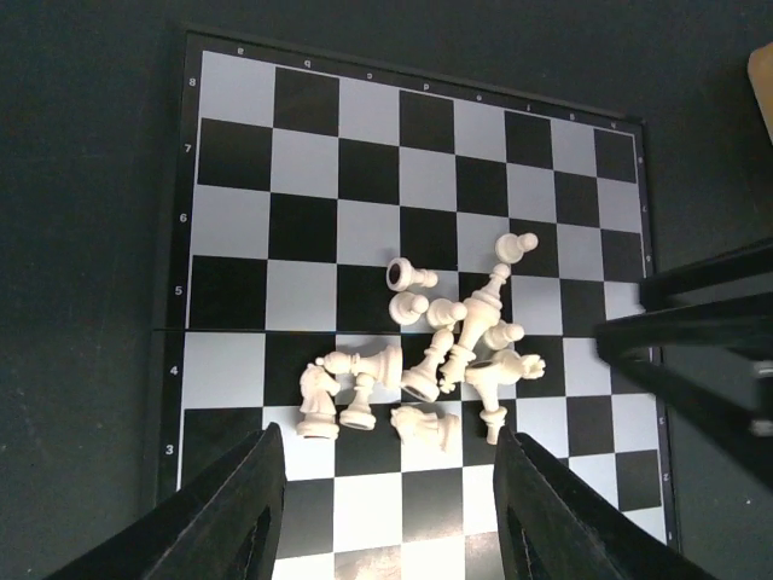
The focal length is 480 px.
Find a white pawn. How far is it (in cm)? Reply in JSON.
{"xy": [406, 305], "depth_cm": 22.0}
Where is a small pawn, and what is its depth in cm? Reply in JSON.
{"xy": [500, 335], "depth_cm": 23.1}
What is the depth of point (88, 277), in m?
0.20
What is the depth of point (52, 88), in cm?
20.7
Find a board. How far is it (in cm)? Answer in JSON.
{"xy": [326, 166], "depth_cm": 22.7}
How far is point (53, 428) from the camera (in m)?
0.19
